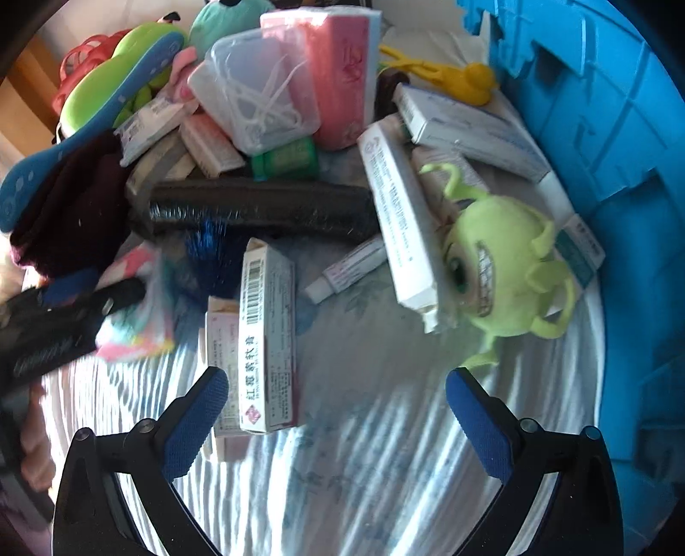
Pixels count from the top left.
Of the two, the point at column 246, row 279 and the point at column 328, row 154, the one nearest the camera is the point at column 246, row 279.
The estimated distance from the point at column 246, row 279 to the point at column 304, row 223 is 49 mm.
The picture puts the point at column 304, row 223 at a depth of 160 mm.
From the lens, the point at column 421, row 416 is about 132 mm away.
The Euclidean distance from the point at column 354, row 518 to the point at column 452, row 466 measures 67 mm.
The point at column 452, row 466 has a depth from the camera of 118 mm.
In the real scene, the point at column 432, row 492 and the point at column 421, row 416 are separated by 51 mm, point to point.
